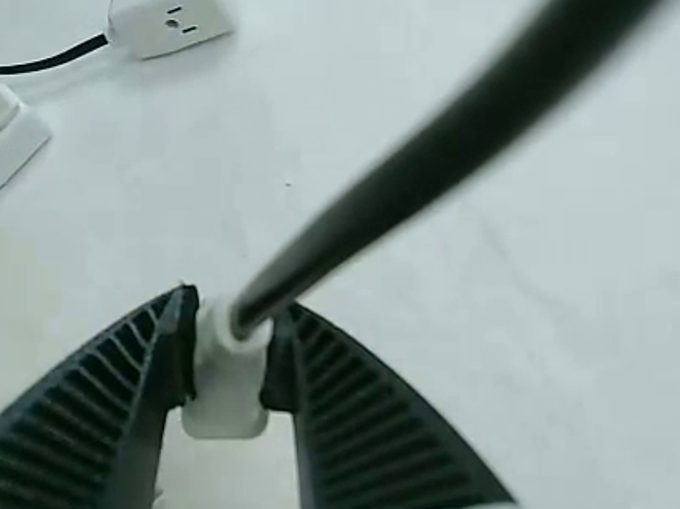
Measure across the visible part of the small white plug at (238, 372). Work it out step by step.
Physical size ≈ 1.2 cm
Opposite edges: (194, 366), (264, 376)
Size in pixels = √((264 - 194)² + (376 - 366)²) = 71 px
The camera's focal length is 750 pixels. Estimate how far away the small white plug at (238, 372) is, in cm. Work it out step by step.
Distance = focal length × physical size / size in pixels = 750 × 1.2 / 71 = 12.7 cm
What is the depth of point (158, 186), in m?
0.286
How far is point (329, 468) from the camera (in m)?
0.092
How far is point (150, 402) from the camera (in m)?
0.110
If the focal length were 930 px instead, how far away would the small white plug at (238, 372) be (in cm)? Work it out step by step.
Distance = focal length × physical size / size in pixels = 930 × 1.2 / 71 = 15.7 cm
